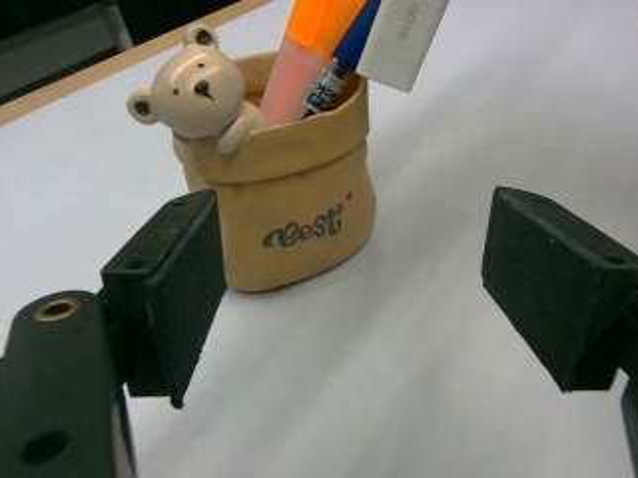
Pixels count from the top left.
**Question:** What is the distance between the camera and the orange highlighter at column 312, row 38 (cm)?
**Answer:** The orange highlighter at column 312, row 38 sits about 16.2 cm away.

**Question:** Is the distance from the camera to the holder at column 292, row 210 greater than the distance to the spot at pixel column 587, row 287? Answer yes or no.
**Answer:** Yes

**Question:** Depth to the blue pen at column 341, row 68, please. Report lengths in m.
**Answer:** The camera is 0.160 m from the blue pen at column 341, row 68.

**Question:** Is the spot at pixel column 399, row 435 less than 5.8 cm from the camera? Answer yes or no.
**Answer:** No

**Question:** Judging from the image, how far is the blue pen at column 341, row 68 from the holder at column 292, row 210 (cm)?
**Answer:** Roughly 5.6 cm.

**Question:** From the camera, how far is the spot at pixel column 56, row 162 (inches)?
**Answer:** Estimated at 11.6 in.

